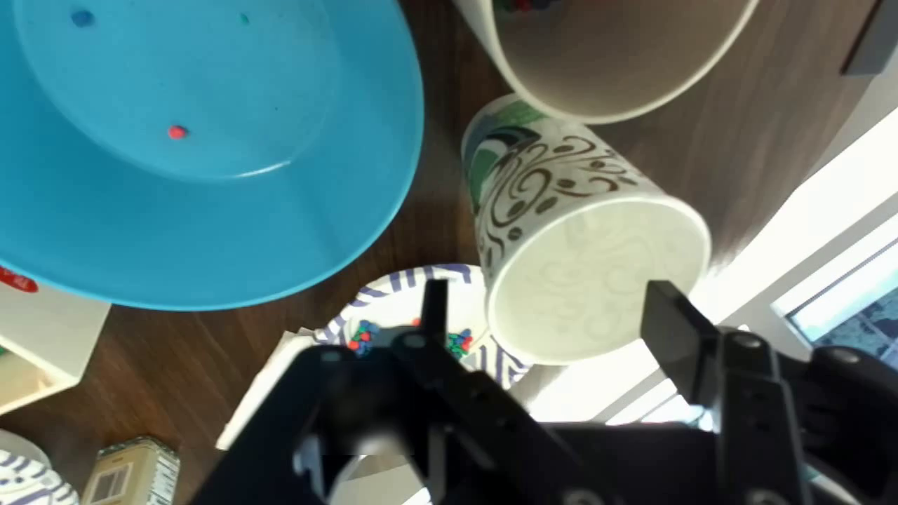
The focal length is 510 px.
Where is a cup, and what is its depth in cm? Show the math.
Location: (584, 232)
Opposite edges: (489, 325), (620, 155)
Apparent size = √((620 - 489)² + (325 - 155)²) = 215 px
Physical size ≈ 8.1 cm
Depth = focal length · physical size / apparent size = 510 · 8.1 / 215 = 19.2 cm
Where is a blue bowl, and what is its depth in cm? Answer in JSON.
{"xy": [200, 221], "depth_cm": 23.9}
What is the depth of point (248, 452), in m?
0.086
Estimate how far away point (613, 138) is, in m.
0.288
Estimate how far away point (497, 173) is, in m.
0.212
